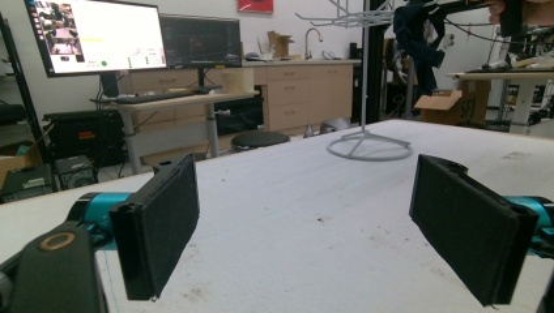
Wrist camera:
Input: From where this photo was taken, how far away is point (430, 251)? Tell me briefly.
Output: 207 mm, roughly.
Input: From where this photo was taken, how far away is point (265, 185)? Tell me briefly.
Output: 339 mm, roughly.
Input: From where this photo was taken, how far away is point (348, 150)? Tell me briefly.
Output: 467 mm, roughly.
Input: From where this photo was taken, how far away is point (528, 288)? Tell me briefly.
Output: 169 mm, roughly.
Input: From where this photo was taken, how far away is point (149, 223)? Tell me briefly.
Output: 68 mm, roughly.
Input: From where this photo was taken, how far away is point (260, 129)? Tell me briefly.
Output: 3105 mm, roughly.
Input: How far into the scene is point (174, 95), counting from the camera? Tell me briefly.
Output: Depth: 1586 mm.
